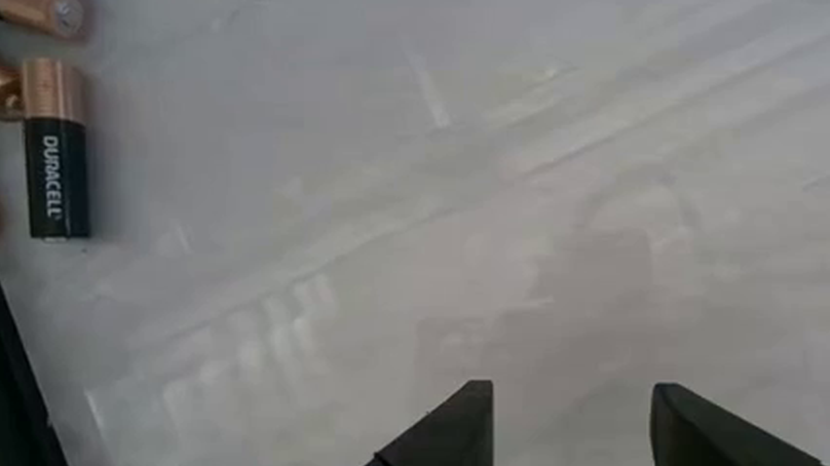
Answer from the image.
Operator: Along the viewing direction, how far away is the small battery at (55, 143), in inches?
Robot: 6.8 inches
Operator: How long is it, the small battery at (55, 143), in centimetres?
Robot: 4.9 centimetres
